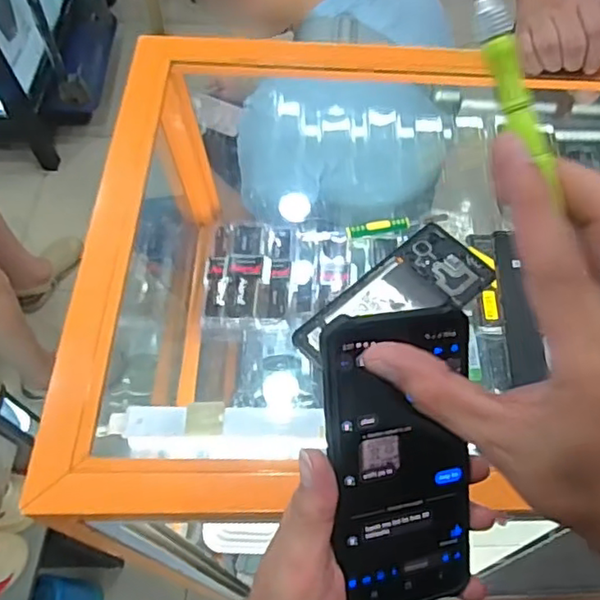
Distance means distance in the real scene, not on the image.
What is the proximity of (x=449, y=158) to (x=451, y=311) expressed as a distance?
653 millimetres

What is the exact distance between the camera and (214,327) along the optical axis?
0.733 m

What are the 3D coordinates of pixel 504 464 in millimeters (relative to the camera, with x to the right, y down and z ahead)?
(77, 62, 216)

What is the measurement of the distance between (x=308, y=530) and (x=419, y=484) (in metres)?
0.059

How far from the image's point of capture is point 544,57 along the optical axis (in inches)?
21.98

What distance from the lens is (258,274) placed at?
2.457ft

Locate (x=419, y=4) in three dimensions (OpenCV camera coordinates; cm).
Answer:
(18.0, -42.9, 88.5)

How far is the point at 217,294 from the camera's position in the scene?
746 millimetres

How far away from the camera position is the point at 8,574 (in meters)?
1.004

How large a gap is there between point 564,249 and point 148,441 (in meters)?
0.329

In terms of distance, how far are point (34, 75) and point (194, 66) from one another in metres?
1.570

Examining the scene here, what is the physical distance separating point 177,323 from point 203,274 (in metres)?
0.068

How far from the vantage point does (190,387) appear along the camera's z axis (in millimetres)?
722

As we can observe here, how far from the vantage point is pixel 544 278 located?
0.184 metres

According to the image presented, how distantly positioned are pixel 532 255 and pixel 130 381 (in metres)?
0.827

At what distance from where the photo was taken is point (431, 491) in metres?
0.285

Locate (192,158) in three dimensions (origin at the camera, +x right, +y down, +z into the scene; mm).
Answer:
(-118, -162, 739)

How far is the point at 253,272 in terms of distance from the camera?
74.9cm
